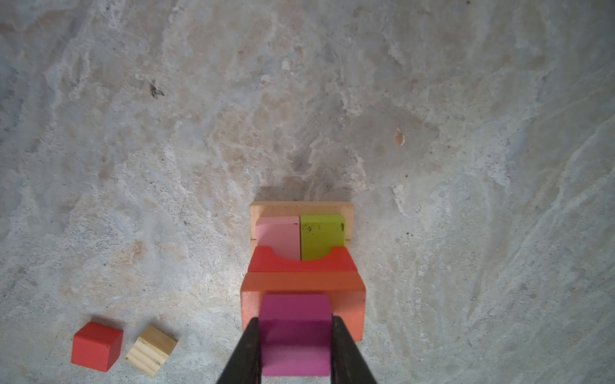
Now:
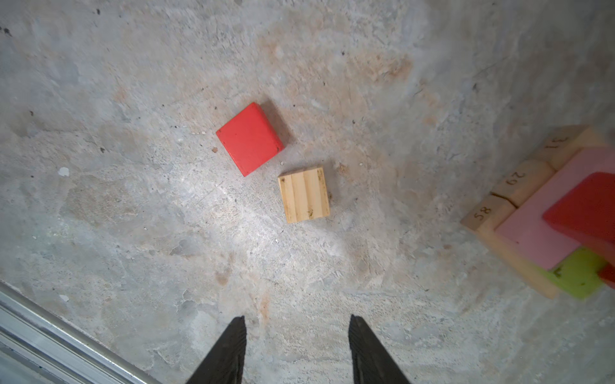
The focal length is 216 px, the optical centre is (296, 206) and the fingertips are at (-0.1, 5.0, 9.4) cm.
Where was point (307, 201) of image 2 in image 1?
[149, 358]
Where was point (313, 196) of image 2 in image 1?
[150, 353]
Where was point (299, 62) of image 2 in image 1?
[89, 286]
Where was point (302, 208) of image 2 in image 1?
[151, 364]
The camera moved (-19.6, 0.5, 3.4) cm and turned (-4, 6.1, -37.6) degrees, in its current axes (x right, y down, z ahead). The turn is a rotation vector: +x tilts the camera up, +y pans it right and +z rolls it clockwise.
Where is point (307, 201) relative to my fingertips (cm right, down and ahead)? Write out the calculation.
In image 1: (149, 358)
Lens distortion: small
Corrected for the turn = (149, 358) rotated by (4, -6.1, 37.6) degrees = (54, 217)
Disparity in x = 54 - 307 = -253 px
Pixels from centre = 54 - 296 = -242 px
Depth = (focal length * move right - pixels from centre * move ahead) / disparity = (216 * (-19.6) - (-242) * 3.4) / (-253) = (-4233.6 - (-822.8)) / (-253) = -3410.8 / (-253) = 13.5 cm
Right of the camera = (x - centre x) * depth / focal length = (307 - 296) * 13.5 / 216 = 0.7 cm
Down from the camera = (y - centre y) * depth / focal length = (201 - 206) * 13.5 / 216 = -0.3 cm
Offset = (right, down, depth) - fingertips = (0.7, -0.3, 13.5) - (-0.1, 5.0, 9.4) = (0.8, -5.3, 4.1) cm
Between the fingers? no
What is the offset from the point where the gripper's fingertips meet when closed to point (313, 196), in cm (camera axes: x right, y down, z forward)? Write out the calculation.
In image 1: (150, 353)
Lens distortion: small
Corrected for the turn = (150, 353) rotated by (4, -6.1, 37.6) degrees = (58, 213)
Disparity in x = 58 - 313 = -255 px
Pixels from centre = 58 - 296 = -238 px
Depth = (focal length * move right - pixels from centre * move ahead) / disparity = (216 * (-19.6) - (-238) * 3.4) / (-255) = (-4233.6 - (-809.2)) / (-255) = -3424.4 / (-255) = 13.4 cm
Right of the camera = (x - centre x) * depth / focal length = (313 - 296) * 13.4 / 216 = 1.1 cm
Down from the camera = (y - centre y) * depth / focal length = (196 - 206) * 13.4 / 216 = -0.6 cm
Offset = (right, down, depth) - fingertips = (1.1, -0.6, 13.4) - (-0.1, 5.0, 9.4) = (1.2, -5.6, 4.0) cm
Between the fingers? no
